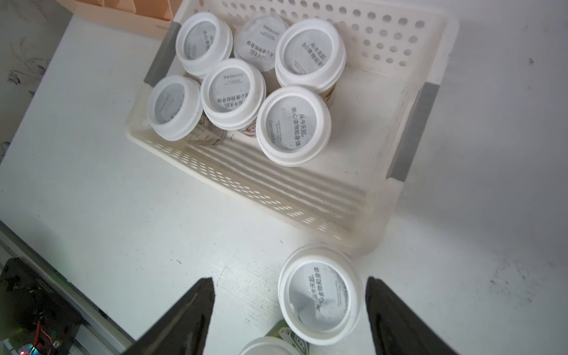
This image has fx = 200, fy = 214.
Which side edge of the image is the yogurt cup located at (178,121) not close to, right or left?
right
If you stood in front of the camera looking at it, would the yogurt cup be on your right?
yes
